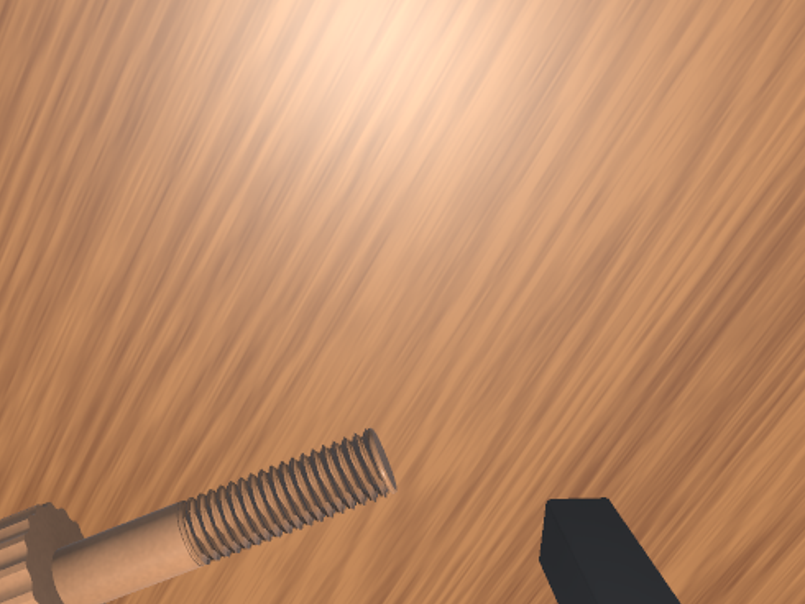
| the bolt distance from lens | 137 millimeters |
| alignment offset from the gripper axis to the bolt | 17 millimeters to the left / 3 millimeters down |
| the spot at (597, 114) horizontal side vs hand | right |
| the spot at (745, 109) in-plane fingertip correction | 75 millimeters to the right / 60 millimeters up |
| gripper approach offset of the spot at (745, 109) | 10 millimeters |
| end effector to the spot at (597, 114) axial | 10 millimeters |
